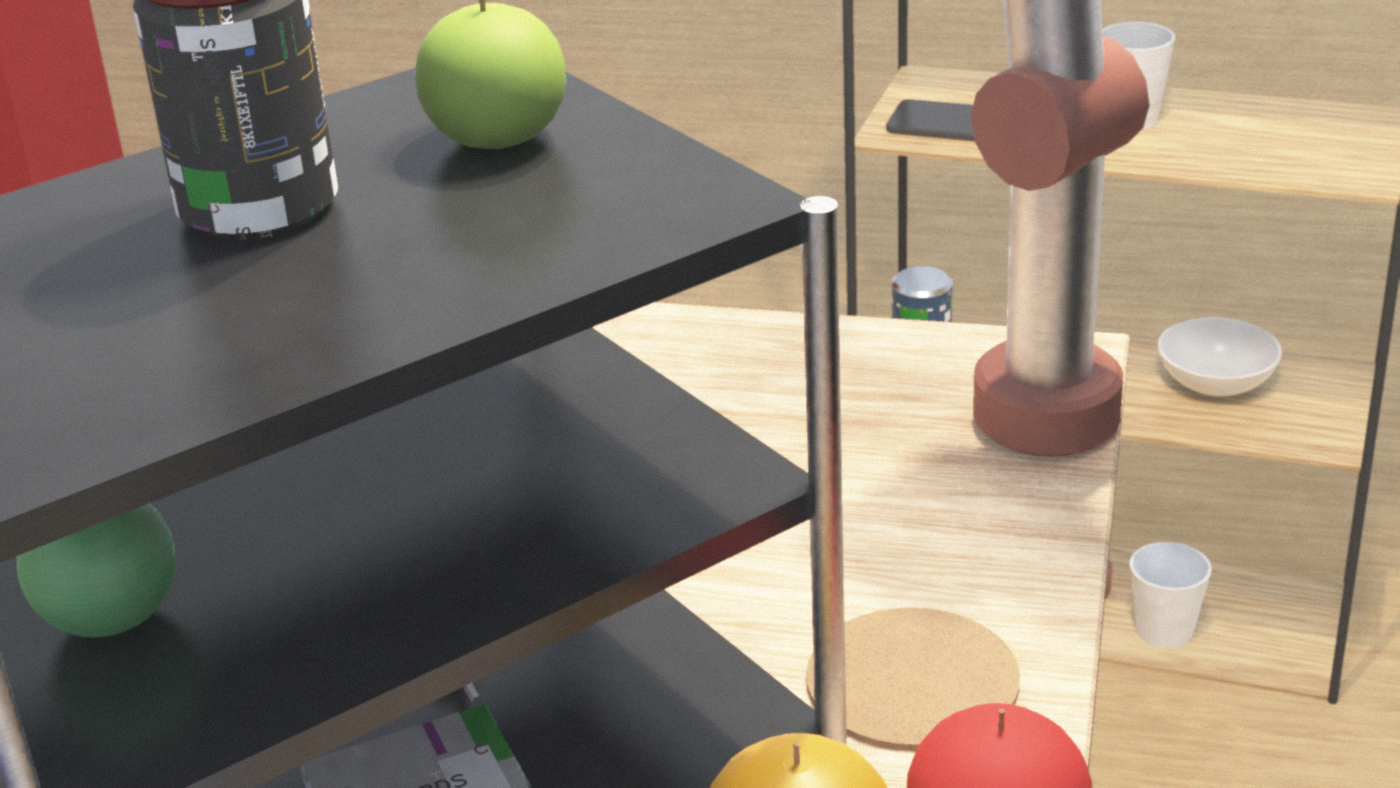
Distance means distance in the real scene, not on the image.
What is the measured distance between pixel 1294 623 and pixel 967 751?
163.5 cm

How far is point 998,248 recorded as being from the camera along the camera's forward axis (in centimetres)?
318.0

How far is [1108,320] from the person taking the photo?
2.973m

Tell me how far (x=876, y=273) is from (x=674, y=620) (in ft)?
7.131

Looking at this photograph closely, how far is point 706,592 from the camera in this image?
1038mm

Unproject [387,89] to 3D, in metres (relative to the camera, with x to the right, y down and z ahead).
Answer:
(-0.139, -0.136, 0.909)

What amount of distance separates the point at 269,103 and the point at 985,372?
1.662ft

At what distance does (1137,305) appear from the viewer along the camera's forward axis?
9.863 feet

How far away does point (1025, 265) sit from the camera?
3.572ft

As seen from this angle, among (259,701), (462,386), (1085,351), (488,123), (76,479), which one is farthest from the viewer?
(1085,351)

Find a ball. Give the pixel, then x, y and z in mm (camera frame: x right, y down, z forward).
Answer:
(101, 574), at (-223, 67, 760)

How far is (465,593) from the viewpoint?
80.6cm

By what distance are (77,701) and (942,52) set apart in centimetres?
326.8

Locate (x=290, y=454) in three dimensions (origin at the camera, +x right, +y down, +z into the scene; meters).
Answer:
(-0.181, 0.027, 0.900)

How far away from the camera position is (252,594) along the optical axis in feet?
2.667

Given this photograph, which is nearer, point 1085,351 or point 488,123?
point 488,123

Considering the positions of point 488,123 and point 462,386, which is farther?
point 462,386

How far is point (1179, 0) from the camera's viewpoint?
4026 millimetres
